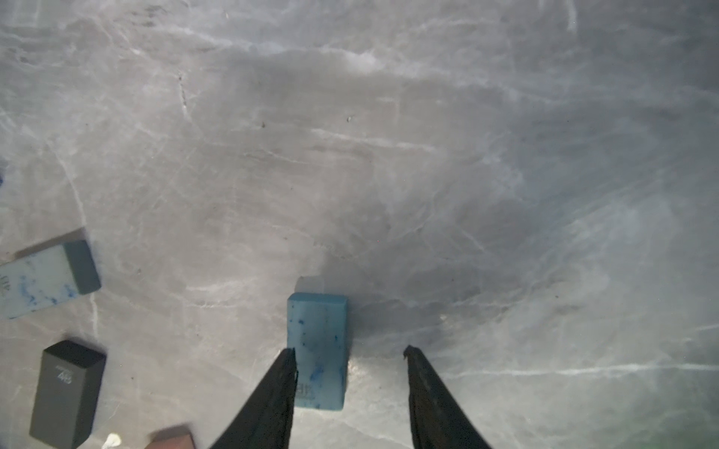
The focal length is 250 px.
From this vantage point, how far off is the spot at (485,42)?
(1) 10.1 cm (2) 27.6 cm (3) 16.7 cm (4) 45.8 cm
(1)
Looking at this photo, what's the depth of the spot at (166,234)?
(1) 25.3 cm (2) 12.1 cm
(2)
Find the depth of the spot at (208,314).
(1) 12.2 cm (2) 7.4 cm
(1)
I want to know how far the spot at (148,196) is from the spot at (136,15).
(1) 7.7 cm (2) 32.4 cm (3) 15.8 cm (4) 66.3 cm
(1)
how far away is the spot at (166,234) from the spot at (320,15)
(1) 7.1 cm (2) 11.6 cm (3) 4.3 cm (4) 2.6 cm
(2)
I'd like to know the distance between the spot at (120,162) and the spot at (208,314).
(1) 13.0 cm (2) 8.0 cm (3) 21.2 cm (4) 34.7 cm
(2)
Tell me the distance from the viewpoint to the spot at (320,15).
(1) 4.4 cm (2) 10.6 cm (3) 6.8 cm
(2)
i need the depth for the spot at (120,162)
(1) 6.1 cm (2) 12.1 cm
(2)
